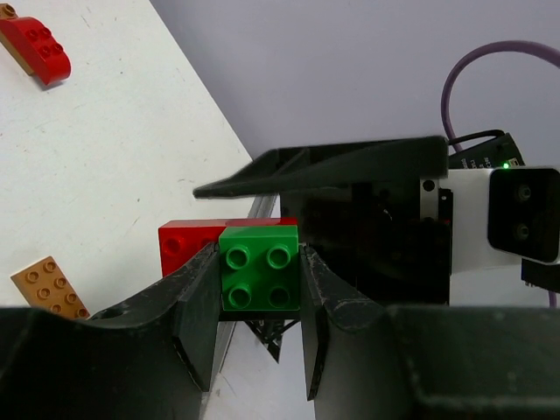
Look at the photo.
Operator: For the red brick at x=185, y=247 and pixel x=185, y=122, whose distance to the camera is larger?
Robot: Pixel x=185, y=122 sits farther back.
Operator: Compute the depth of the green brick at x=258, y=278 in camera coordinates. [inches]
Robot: 5.5 inches.
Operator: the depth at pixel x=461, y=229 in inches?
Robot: Its depth is about 7.2 inches.
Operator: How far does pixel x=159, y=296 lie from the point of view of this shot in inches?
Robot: Estimated at 3.5 inches.
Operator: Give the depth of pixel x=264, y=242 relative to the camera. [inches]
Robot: I'd say 5.4 inches.
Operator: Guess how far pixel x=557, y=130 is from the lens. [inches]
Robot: About 25.3 inches from the camera.
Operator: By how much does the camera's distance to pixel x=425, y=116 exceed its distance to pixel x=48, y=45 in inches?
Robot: 13.2 inches.
